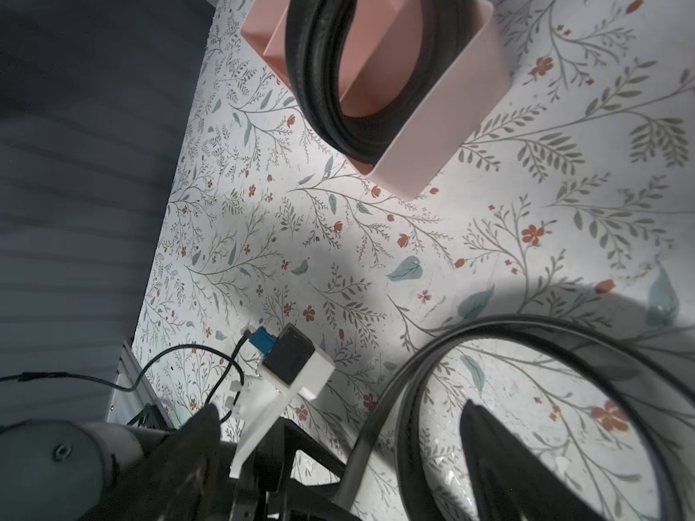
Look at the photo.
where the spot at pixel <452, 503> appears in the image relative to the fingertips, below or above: below
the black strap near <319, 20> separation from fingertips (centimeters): 17
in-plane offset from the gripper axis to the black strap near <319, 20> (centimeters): left: 1 / up: 12
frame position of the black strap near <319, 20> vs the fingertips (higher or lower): higher
